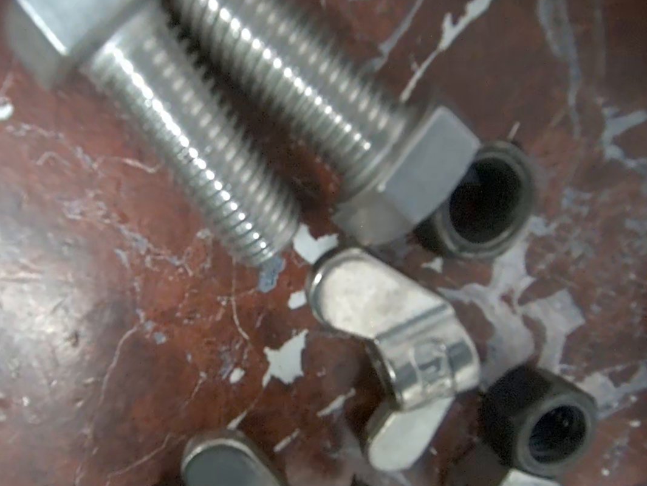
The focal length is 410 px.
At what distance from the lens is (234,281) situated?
83 mm

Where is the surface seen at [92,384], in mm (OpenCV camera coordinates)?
(-49, 28, 78)

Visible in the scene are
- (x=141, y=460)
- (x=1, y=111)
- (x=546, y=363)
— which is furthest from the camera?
(x=546, y=363)

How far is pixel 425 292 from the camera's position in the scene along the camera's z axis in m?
0.080

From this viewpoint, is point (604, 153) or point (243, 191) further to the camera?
point (604, 153)

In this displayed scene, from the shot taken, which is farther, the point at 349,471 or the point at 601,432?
the point at 601,432

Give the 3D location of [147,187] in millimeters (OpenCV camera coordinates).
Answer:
(-34, -10, 74)

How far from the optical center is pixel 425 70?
0.087 metres

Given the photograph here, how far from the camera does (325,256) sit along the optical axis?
75mm

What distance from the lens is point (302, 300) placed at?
0.089m

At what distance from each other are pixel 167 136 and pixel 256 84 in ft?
0.052

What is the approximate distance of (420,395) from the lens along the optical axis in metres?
0.083

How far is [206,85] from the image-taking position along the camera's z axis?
0.062m

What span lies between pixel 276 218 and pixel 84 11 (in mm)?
38

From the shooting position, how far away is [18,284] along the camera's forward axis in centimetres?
7.1

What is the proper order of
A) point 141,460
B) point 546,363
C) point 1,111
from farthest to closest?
point 546,363 > point 141,460 > point 1,111

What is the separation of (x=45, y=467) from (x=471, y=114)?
11.4 centimetres

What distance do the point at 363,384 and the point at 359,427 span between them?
1.1 cm

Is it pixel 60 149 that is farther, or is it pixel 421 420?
pixel 421 420

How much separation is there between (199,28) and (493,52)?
59 millimetres

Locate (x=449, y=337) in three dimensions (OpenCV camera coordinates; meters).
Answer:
(0.023, 0.017, 0.081)

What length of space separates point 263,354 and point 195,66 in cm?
5.6

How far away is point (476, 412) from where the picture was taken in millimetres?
109
